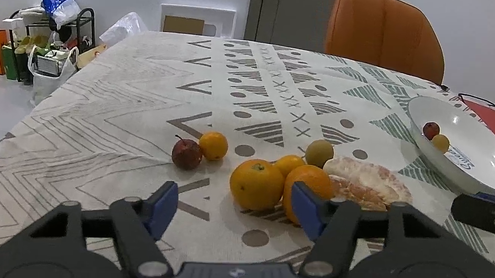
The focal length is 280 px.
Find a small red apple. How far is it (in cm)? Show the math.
Location: (187, 154)
Edges: (172, 147), (200, 161)
Apparent size = sqrt((200 - 172)^2 + (161 - 147)^2) = 31 px
Physical size ≈ 2.5 cm
Distance from the camera = focal length * physical size / apparent size = 280 * 2.5 / 31 = 22.6 cm
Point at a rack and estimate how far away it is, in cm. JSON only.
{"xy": [92, 28], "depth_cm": 160.7}
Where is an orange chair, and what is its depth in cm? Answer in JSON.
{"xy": [383, 34], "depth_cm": 77.8}
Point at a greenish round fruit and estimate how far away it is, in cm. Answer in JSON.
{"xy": [319, 152], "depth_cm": 24.6}
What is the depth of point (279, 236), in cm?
18.4
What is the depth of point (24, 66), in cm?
151.4
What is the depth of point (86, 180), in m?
0.193
